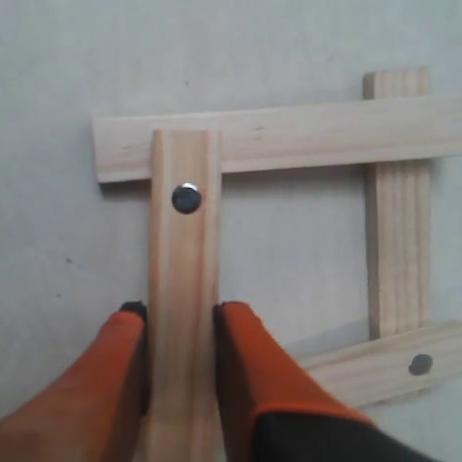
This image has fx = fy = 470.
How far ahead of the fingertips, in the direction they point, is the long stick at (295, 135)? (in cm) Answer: 2.6
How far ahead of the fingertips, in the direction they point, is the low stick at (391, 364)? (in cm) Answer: 2.4
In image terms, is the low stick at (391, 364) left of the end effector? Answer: no
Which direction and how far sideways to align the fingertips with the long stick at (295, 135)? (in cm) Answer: 3.0 right
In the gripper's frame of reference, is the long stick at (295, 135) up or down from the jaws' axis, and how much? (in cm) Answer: 4.6 up
